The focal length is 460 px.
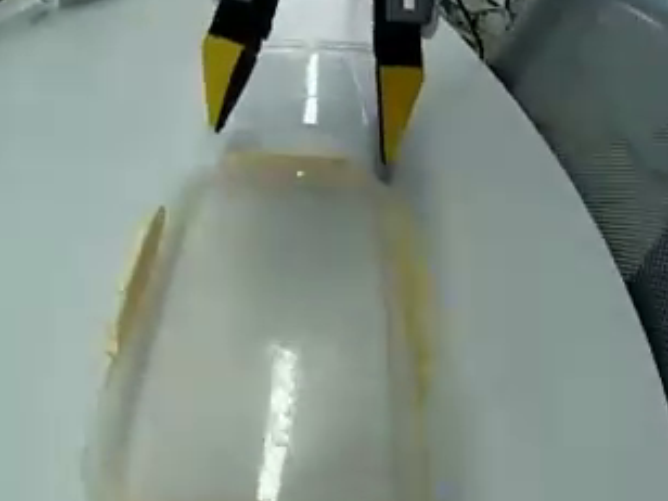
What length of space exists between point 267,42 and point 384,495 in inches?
16.40

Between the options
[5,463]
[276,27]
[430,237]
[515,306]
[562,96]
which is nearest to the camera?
[5,463]

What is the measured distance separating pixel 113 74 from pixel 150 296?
0.940ft

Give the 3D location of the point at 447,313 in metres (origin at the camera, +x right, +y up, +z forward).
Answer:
(0.047, -0.024, 0.184)

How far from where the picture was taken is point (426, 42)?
47.2cm

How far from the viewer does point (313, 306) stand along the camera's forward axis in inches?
7.05

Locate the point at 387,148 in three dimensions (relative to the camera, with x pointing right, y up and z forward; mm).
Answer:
(27, 51, 226)

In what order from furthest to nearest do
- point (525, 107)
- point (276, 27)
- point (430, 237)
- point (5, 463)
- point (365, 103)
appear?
1. point (276, 27)
2. point (525, 107)
3. point (365, 103)
4. point (430, 237)
5. point (5, 463)

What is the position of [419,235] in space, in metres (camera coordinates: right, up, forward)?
(0.041, 0.008, 0.217)

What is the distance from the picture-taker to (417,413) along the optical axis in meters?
0.150

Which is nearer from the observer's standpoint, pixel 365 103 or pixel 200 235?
pixel 200 235

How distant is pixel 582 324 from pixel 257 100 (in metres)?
0.249

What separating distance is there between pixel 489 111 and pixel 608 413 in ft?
0.835

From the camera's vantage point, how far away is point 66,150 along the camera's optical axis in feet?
0.862

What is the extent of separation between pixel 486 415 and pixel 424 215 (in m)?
0.108

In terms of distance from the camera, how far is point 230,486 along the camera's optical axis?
123 mm

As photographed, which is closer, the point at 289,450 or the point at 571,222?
the point at 289,450

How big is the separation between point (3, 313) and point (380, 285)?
167 millimetres

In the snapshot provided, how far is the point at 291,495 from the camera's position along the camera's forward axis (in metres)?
0.124

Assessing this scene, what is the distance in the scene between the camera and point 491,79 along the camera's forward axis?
1.338 ft

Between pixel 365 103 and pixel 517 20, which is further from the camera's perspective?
pixel 517 20

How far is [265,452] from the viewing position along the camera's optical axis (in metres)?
0.133

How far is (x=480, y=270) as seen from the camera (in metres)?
0.205
